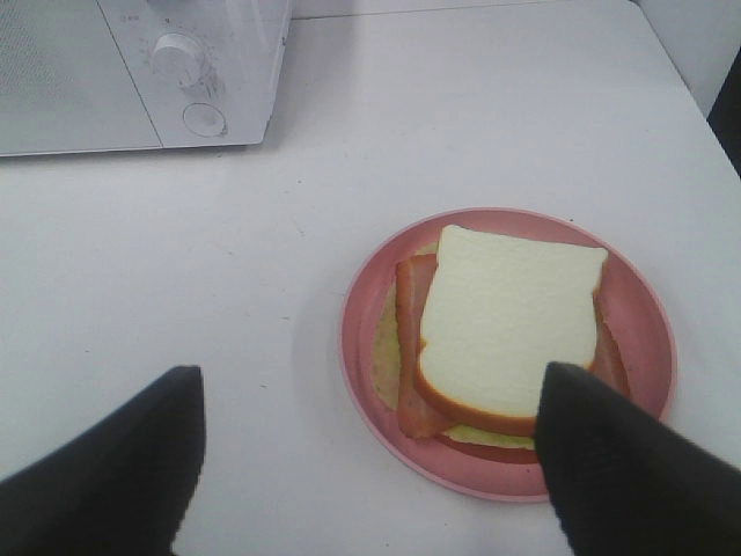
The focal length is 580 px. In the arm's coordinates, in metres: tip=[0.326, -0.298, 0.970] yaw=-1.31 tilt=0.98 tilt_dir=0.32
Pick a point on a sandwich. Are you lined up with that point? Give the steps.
Sandwich: at (503, 329)
Spot straight below the gripper: below the image
Gap right in the image: about 0.069 m
Gap up in the image: about 0.118 m
Image right, in the arm's axes = (cos(yaw), sin(yaw)) = (cos(-1.31), sin(-1.31)) = (0.258, -0.966)
Image up, in the arm's axes = (-sin(yaw), cos(yaw)) = (0.966, 0.258)
Move = gap right * image right + gap up * image up = 0.069 * (0.258, -0.966) + 0.118 * (0.966, 0.258) = (0.132, -0.036) m
Goal = tip + move = (0.326, -0.298) + (0.132, -0.036) = (0.458, -0.334) m
Distance to move = sqrt(0.132^2 + (-0.036)^2) = 0.137 m
Lined up (within 0.02 m)? 0.137 >= 0.02, so no
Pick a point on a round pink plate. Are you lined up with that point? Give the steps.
Round pink plate: at (650, 313)
Spot straight below the gripper: below the image
Gap right in the image: about 0.171 m
Gap up in the image: about 0.143 m
Image right, in the arm's axes = (cos(yaw), sin(yaw)) = (cos(-1.31), sin(-1.31)) = (0.258, -0.966)
Image up, in the arm's axes = (-sin(yaw), cos(yaw)) = (0.966, 0.258)
Move = gap right * image right + gap up * image up = 0.171 * (0.258, -0.966) + 0.143 * (0.966, 0.258) = (0.182, -0.128) m
Goal = tip + move = (0.326, -0.298) + (0.182, -0.128) = (0.508, -0.426) m
Distance to move = sqrt(0.182^2 + (-0.128)^2) = 0.223 m
Lined up (within 0.02 m)? 0.223 >= 0.02, so no
